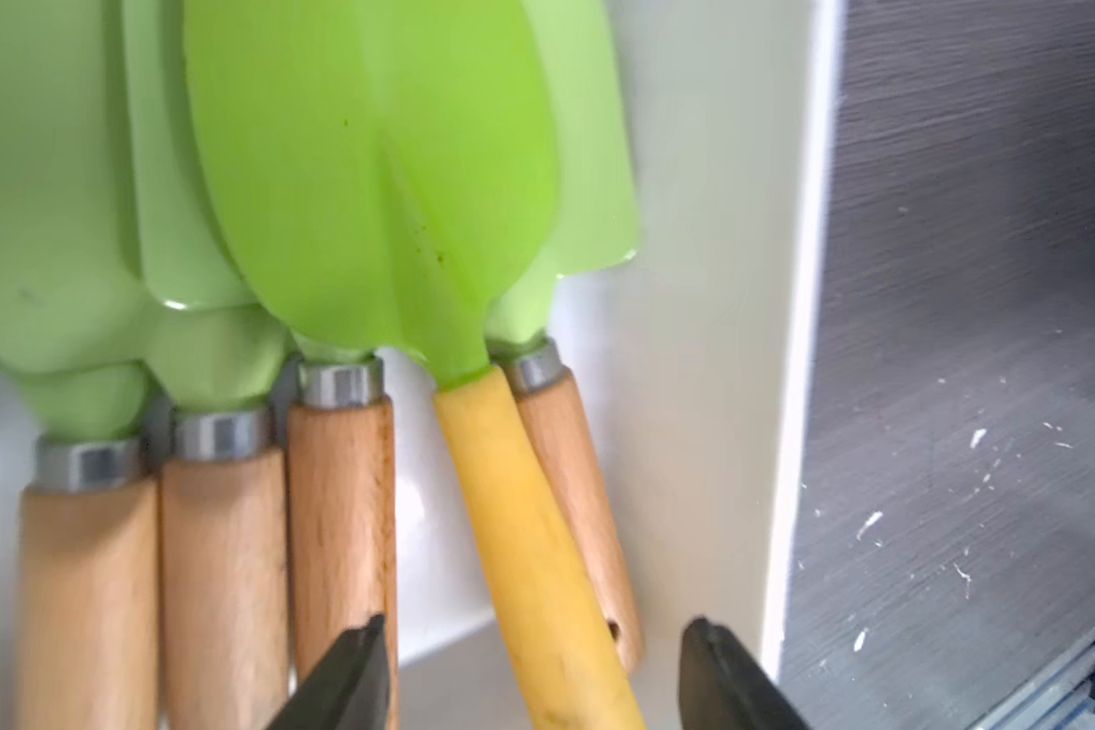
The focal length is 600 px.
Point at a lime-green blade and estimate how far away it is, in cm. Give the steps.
Position in the image: (374, 126)
Edges: (194, 115), (542, 76)
Size in the image = √((542 − 194)² + (115 − 76)²) = 350 px
True size ≈ 6.3 cm
Depth = focal length × true size / size in the image = 600 × 6.3 / 350 = 10.8 cm
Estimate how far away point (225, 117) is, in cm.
9.7
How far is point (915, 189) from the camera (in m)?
0.217
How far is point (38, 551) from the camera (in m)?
0.100
